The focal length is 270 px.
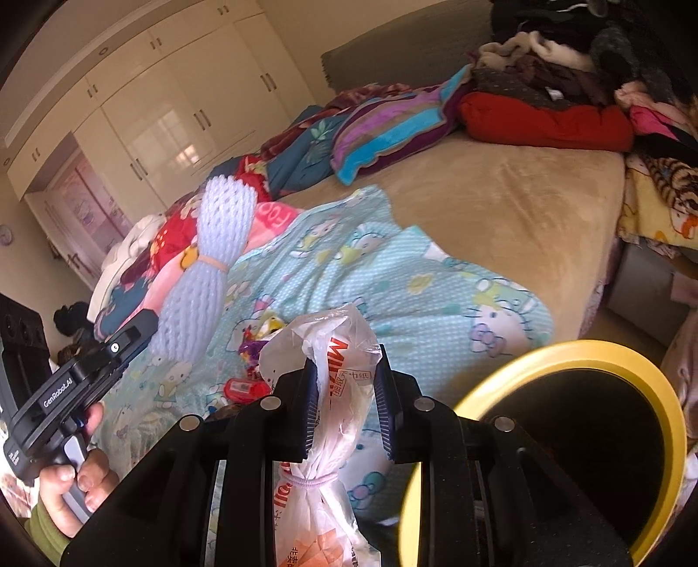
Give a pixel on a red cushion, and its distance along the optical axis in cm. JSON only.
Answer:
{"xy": [545, 120], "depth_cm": 41.2}

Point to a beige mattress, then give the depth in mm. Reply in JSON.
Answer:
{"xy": [502, 205], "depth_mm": 379}

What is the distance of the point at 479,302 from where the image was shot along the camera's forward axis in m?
0.271

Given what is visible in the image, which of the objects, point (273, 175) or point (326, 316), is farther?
point (273, 175)

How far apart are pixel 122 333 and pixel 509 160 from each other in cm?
69.8

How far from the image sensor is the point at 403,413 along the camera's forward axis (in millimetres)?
74

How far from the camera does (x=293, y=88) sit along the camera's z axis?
2.308 m

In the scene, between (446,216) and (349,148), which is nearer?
(446,216)

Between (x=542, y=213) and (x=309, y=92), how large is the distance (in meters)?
3.032

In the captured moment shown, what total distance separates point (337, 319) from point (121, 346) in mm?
143

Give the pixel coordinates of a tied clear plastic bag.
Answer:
(332,393)

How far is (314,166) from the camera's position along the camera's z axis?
852 mm

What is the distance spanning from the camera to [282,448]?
0.205 ft

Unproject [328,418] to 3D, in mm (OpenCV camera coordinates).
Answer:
(-8, 56, 103)

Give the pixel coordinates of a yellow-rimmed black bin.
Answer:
(580, 441)

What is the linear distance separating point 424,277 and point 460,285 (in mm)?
50

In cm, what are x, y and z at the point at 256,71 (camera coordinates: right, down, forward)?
(-94.4, -224.9, 200.8)

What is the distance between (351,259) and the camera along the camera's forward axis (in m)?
0.429

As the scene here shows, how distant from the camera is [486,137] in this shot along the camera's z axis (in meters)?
0.556

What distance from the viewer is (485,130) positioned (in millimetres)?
538

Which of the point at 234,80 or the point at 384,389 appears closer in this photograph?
the point at 384,389
